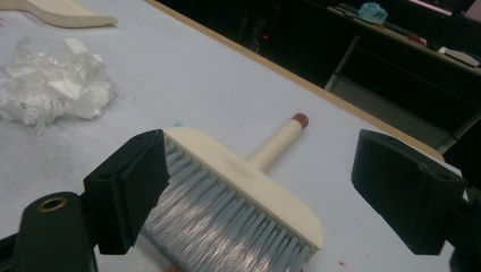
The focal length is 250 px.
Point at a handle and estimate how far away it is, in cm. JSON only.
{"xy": [275, 146], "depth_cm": 27.4}
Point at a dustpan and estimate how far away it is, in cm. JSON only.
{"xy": [81, 17], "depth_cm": 36.7}
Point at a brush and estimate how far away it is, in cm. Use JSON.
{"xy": [195, 229], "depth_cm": 16.8}
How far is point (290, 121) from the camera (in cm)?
31.3
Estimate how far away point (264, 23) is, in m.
1.932
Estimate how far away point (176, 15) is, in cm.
57.2
